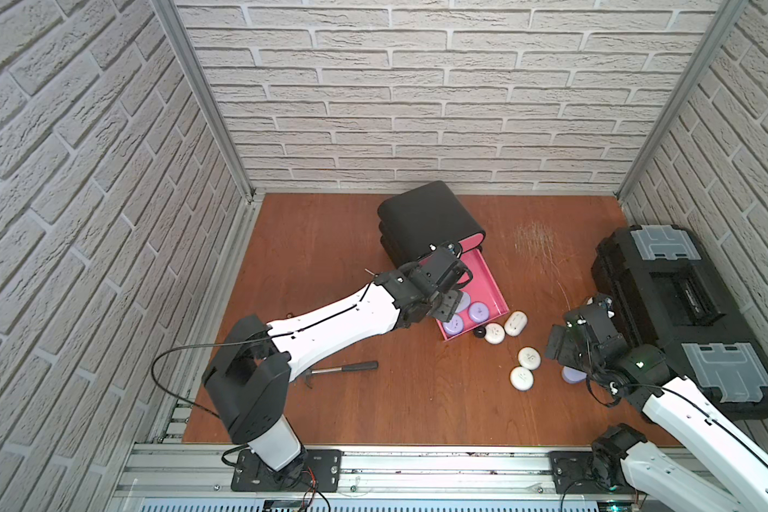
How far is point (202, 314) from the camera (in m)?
1.016
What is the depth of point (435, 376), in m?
0.876
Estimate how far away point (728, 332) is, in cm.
75.9
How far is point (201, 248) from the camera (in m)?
1.014
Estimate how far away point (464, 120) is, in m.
1.078
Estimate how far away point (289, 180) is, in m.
1.253
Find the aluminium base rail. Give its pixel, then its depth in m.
(461, 488), 0.745 m
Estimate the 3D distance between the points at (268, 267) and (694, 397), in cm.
94.1
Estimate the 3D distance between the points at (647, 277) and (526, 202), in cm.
44.6
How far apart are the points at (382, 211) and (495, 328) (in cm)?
38.9
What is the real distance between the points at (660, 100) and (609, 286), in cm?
51.2
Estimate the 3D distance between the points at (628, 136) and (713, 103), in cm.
22.4
